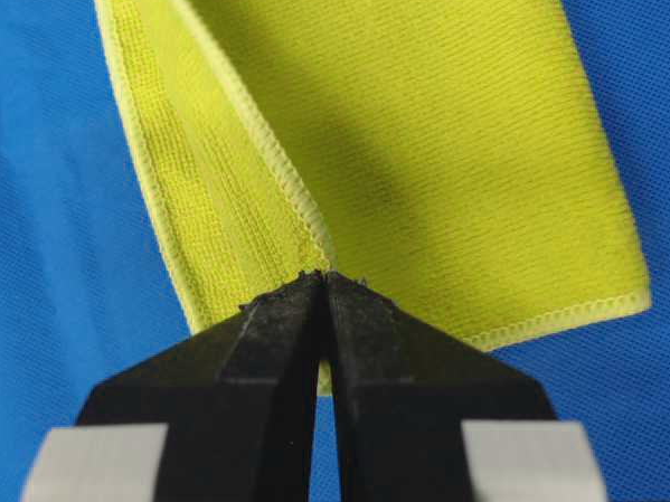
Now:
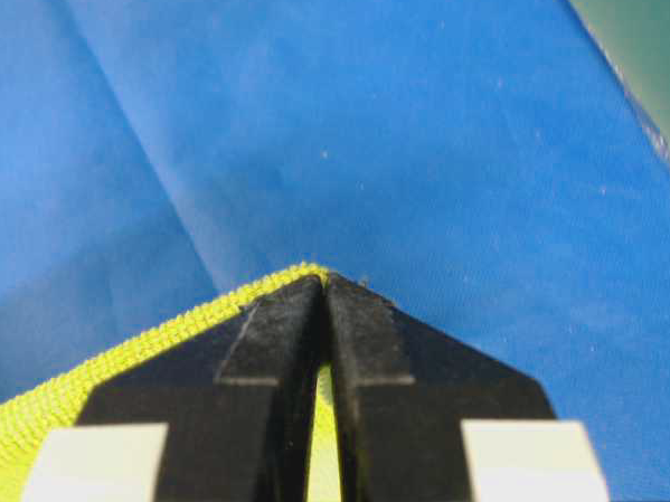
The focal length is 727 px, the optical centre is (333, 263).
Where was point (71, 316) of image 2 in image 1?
out of view
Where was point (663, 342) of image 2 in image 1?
out of view
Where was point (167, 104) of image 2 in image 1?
out of view
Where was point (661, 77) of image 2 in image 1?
out of view
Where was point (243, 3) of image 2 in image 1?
out of view
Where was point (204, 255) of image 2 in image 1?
out of view
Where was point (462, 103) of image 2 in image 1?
out of view
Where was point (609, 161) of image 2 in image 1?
out of view
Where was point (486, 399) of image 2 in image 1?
on the gripper
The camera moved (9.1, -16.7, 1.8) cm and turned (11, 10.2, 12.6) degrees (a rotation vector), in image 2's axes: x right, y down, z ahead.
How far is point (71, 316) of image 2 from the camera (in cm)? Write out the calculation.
In image 1: out of view, so can't triangulate
Depth ≈ 25.5 cm
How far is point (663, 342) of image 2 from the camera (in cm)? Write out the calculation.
In image 1: out of view, so can't triangulate
Depth ≈ 25.4 cm
